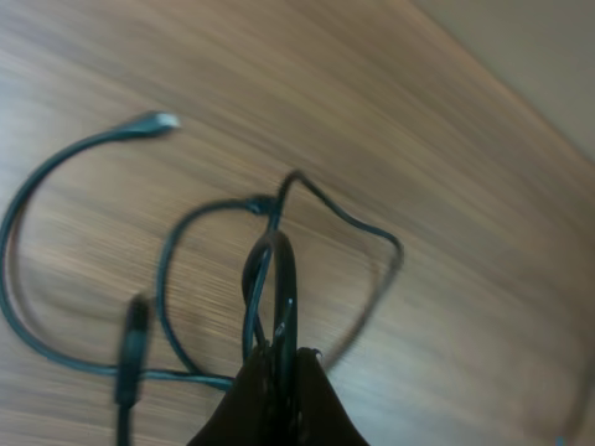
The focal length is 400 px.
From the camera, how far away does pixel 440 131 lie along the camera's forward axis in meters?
0.435

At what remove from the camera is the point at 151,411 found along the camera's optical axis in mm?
281

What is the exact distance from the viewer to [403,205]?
0.403 meters

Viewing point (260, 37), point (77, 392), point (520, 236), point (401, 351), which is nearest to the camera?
point (77, 392)

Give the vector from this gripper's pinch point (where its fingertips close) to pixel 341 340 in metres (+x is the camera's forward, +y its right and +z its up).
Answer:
(0.263, 0.042, -0.070)

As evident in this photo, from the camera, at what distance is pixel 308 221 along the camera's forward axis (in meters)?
0.352

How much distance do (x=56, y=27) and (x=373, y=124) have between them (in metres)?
0.273

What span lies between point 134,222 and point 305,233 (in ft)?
0.459

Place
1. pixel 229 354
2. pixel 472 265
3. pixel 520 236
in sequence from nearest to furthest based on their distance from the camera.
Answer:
pixel 229 354 < pixel 472 265 < pixel 520 236

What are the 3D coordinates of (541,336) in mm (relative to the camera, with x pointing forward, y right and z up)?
(488, 293, -137)

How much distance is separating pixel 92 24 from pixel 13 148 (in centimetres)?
10.5

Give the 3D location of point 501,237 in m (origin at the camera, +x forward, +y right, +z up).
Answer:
(0.467, 0.234, -0.016)

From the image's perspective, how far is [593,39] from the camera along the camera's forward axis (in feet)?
1.322

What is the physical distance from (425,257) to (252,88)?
0.236 m

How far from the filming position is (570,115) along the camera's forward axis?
1.667 ft

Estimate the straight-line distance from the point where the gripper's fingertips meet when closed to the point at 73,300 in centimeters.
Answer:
22.4

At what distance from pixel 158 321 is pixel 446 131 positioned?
34.8 cm

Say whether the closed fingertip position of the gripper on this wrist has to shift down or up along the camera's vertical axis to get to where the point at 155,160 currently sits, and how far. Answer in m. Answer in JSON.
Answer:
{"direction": "up", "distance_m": 0.080}

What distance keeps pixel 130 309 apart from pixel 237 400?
242 mm

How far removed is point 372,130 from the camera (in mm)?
393

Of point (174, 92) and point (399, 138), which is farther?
point (399, 138)

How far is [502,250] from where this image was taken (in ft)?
1.532

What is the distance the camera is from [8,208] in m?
0.251

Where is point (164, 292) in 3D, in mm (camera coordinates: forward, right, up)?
(291, -98, -51)

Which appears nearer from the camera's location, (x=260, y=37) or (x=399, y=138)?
(x=260, y=37)

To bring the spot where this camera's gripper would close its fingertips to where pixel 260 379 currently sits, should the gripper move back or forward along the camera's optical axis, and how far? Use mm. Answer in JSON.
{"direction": "back", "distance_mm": 21}
